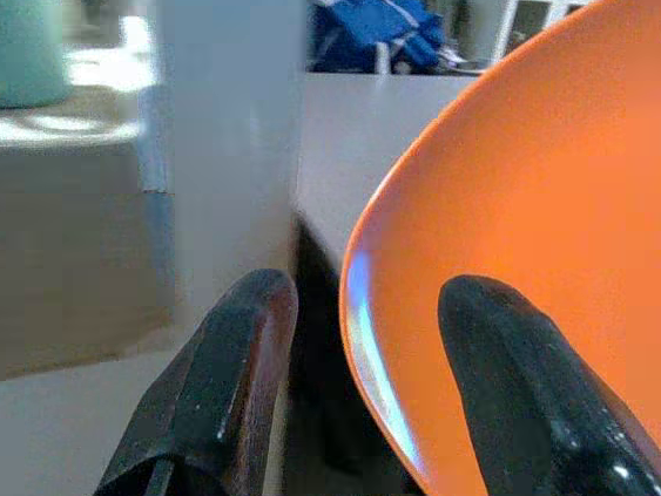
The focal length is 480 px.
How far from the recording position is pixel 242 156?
0.936 ft

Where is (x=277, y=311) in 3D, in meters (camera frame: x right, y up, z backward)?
(-0.010, -0.012, -0.088)

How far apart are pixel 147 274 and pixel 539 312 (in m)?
0.273

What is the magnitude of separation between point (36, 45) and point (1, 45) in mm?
18

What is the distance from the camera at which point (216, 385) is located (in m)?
0.064

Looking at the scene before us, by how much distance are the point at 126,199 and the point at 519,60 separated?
0.215 m

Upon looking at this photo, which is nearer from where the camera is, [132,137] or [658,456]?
[658,456]

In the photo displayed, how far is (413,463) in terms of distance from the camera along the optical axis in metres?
0.158

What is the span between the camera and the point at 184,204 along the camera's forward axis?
28.8 centimetres

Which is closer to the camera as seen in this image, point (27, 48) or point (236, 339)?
point (236, 339)

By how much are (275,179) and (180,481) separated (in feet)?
0.838

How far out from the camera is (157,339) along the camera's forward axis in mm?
337

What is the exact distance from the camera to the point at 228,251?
319 millimetres

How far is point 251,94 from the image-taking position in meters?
0.266

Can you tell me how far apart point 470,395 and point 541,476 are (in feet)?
0.091

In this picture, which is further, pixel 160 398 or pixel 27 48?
pixel 27 48

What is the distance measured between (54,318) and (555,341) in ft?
1.010

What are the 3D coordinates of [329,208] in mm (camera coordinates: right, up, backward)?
(-1, 35, -415)

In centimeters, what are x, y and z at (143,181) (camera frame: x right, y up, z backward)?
(-10.6, 3.8, -27.2)

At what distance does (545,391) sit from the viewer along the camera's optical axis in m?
0.063

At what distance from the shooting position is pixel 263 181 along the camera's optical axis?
300 mm
